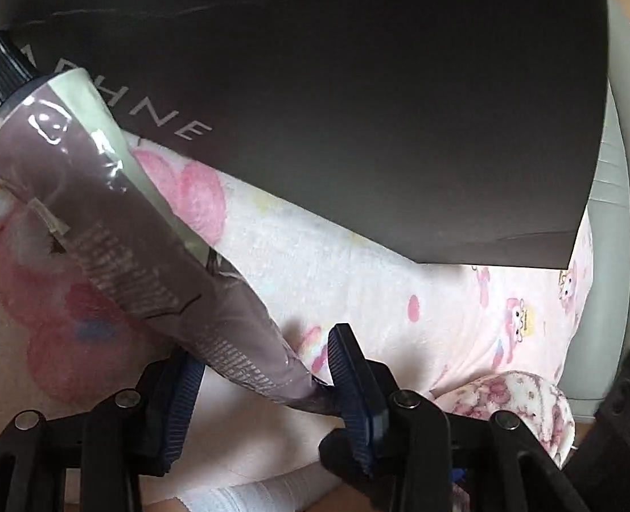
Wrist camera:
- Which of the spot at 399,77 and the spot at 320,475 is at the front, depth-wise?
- The spot at 399,77.
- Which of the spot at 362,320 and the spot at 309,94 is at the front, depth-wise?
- The spot at 309,94.
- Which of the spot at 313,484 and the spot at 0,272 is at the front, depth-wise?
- The spot at 0,272.
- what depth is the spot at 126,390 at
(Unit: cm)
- Approximately 7.6 cm.
